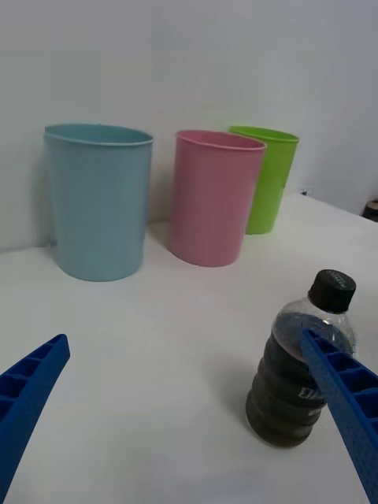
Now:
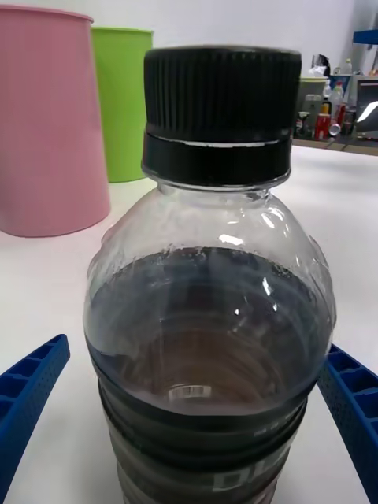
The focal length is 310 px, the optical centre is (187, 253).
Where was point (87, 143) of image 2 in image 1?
[241, 216]
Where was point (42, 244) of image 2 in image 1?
[196, 269]
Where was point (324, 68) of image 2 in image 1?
out of view
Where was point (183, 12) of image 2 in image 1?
[324, 106]
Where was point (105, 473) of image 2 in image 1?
[236, 397]
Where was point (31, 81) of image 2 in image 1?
[226, 182]
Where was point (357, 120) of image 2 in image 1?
out of view
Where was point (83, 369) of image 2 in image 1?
[224, 350]
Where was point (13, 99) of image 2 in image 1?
[213, 190]
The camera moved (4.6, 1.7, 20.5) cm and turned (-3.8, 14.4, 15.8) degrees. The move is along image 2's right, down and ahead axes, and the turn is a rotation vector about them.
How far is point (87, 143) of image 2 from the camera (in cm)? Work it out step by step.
Same point in image 1: (241, 216)
Lens distortion: small
Without the rotation = (241, 216) rotated by (3.8, -14.4, -15.8) degrees = (149, 193)
Disparity in x = 149 − 87 = 62 px
Pixels from centre = 149 − 187 = -38 px
Depth = (focal length × move right − pixels from centre × move ahead) / disparity = (310 × 4.6 − (-38) × 20.5) / 62 = (1426 − (-779)) / 62 = 2205 / 62 = 35.6 cm
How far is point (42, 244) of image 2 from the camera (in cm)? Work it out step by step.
Same point in image 1: (196, 269)
Lens distortion: small
Without the rotation = (196, 269) rotated by (3.8, -14.4, -15.8) degrees = (119, 256)
Disparity in x = 119 − 42 = 77 px
Pixels from centre = 119 − 187 = -68 px
Depth = (focal length × move right − pixels from centre × move ahead) / disparity = (310 × 4.6 − (-68) × 20.5) / 77 = (1426 − (-1394)) / 77 = 2820 / 77 = 36.6 cm
